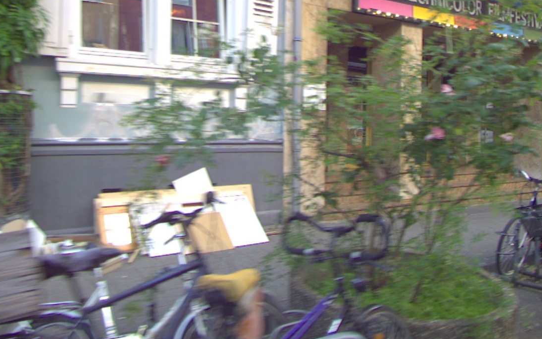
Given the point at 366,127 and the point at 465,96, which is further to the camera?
the point at 366,127

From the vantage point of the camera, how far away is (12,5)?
14.4 feet

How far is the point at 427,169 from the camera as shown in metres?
2.86

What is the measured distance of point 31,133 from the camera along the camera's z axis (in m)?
4.95

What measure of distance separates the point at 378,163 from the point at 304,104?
2.05 feet

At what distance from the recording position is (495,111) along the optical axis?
8.27 ft

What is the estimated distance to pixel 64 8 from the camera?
4.90m

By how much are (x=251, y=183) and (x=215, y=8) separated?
7.50ft

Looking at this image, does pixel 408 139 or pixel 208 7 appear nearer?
pixel 408 139

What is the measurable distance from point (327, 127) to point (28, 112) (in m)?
3.53

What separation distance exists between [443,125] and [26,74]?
4151 mm

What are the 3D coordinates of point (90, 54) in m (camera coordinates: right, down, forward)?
(-2.04, -1.25, 5.35)

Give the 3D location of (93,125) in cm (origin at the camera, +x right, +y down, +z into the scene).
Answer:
(-196, -46, 527)

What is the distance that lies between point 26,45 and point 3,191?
1.37 m

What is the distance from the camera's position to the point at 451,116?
2500 mm

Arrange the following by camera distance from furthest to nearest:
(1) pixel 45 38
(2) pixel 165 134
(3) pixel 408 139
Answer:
1. (1) pixel 45 38
2. (3) pixel 408 139
3. (2) pixel 165 134

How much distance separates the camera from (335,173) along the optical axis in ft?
10.9

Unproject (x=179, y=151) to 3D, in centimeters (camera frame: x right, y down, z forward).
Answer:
(-45, -8, 238)

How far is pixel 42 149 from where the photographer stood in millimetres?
4988

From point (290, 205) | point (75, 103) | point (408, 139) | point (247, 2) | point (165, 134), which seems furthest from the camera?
point (290, 205)

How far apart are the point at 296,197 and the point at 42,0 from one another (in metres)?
3.92

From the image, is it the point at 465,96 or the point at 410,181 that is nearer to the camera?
the point at 465,96

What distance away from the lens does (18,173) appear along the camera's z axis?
15.4ft
